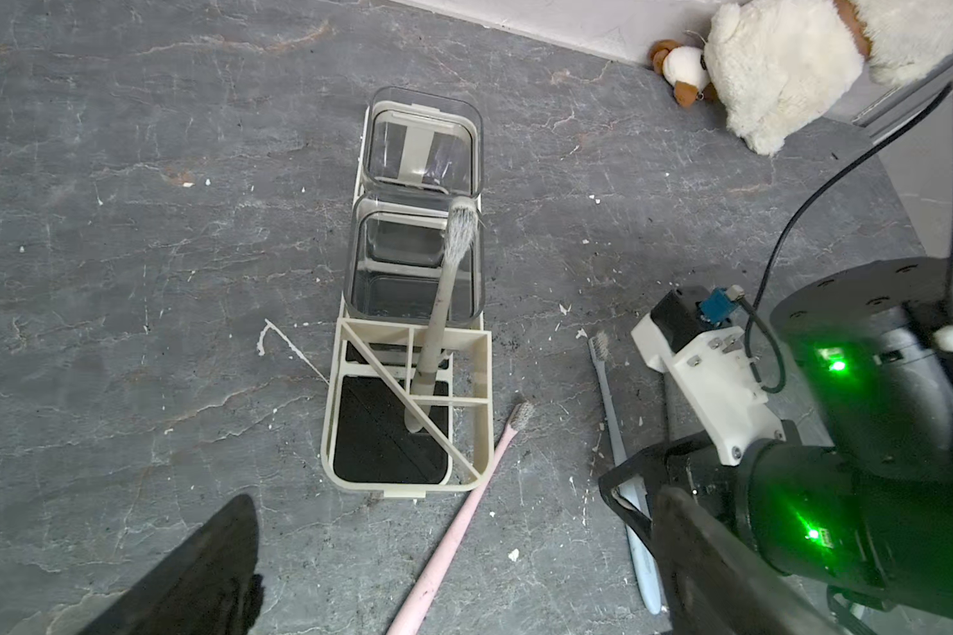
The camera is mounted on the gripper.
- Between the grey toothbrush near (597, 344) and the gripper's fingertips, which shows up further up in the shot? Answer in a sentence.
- The grey toothbrush near (597, 344) is further up in the shot.
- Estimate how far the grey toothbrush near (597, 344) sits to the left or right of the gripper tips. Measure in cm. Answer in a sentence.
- With respect to the gripper tips, the lateral displacement of the grey toothbrush near (597, 344) is 11.9 centimetres right.
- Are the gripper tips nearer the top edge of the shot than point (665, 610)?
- Yes.
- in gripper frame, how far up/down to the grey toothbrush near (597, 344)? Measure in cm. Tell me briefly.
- Move the gripper 12.4 centimetres down.
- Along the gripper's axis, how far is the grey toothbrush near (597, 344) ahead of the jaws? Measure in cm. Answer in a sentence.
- Along the tool axis, the grey toothbrush near (597, 344) sits beyond the tool tip by 24.1 centimetres.
